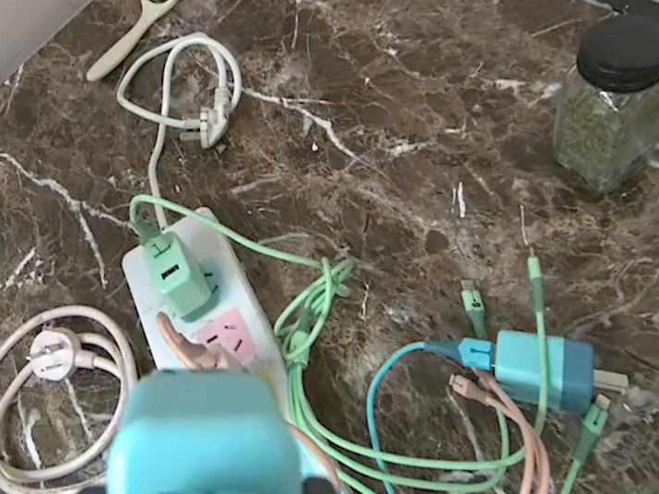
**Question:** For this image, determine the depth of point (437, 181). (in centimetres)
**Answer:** about 47.1cm

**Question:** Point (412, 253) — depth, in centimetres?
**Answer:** about 45.0cm

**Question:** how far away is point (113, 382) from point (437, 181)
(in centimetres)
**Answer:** about 27.3cm

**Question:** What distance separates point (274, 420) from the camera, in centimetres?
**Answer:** about 8.6cm

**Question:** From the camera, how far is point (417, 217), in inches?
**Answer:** about 18.2in

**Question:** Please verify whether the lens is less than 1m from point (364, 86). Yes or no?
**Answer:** yes

